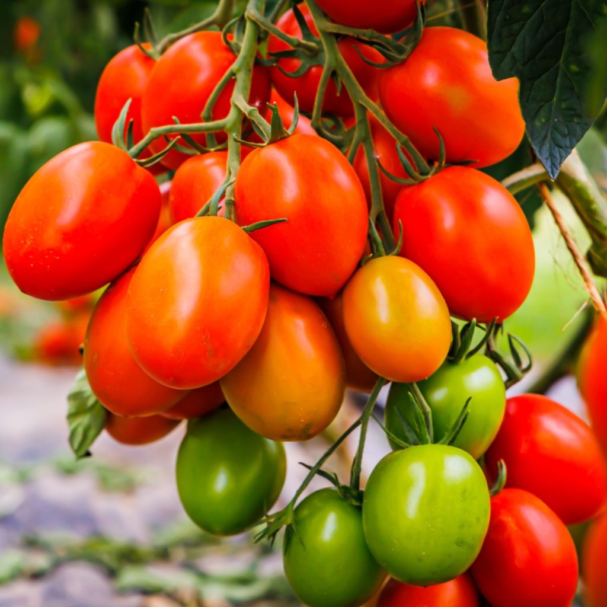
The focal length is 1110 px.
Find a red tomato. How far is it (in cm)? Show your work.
Location: (197, 302)
Edges: (166, 384), (227, 220)
Size in pixels = √((227 − 166)² + (384 − 220)²) = 175 px
Physical size ≈ 6.4 cm
Depth = focal length × physical size ÷ size in pixels = 1110 × 6.4 ÷ 175 = 40.6 cm
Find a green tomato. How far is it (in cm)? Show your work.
Location: (425, 513)
Edges: (413, 584), (437, 445)
Size in pixels = √((437 − 413)² + (584 − 445)²) = 141 px
Physical size ≈ 5.3 cm
Depth = focal length × physical size ÷ size in pixels = 1110 × 5.3 ÷ 141 = 41.7 cm
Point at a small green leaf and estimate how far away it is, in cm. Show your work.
Location: (83, 415)
Edges: (82, 369), (84, 456)
Size in pixels = √((84 − 82)² + (456 − 369)²) = 87 px
Physical size ≈ 4.2 cm
Depth = focal length × physical size ÷ size in pixels = 1110 × 4.2 ÷ 87 = 53.6 cm
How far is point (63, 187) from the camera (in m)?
0.433
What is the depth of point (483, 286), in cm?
43.8
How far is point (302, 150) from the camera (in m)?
0.424
